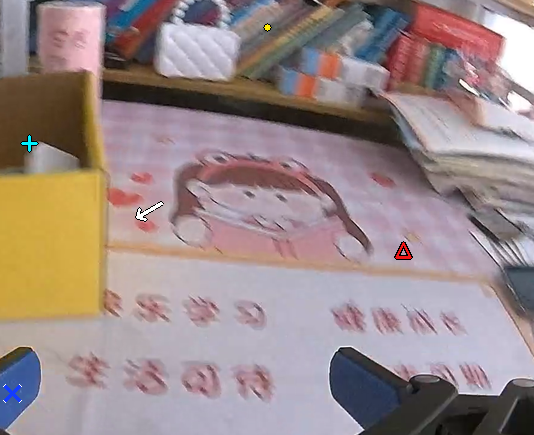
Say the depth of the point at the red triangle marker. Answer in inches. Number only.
18.9
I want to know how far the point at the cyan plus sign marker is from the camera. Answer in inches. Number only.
16.0
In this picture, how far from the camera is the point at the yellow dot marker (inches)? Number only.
28.4
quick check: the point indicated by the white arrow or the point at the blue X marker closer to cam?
point at the blue X marker
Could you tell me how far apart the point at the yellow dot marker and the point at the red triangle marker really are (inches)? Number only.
17.8
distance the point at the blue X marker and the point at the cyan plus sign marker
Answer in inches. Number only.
15.0
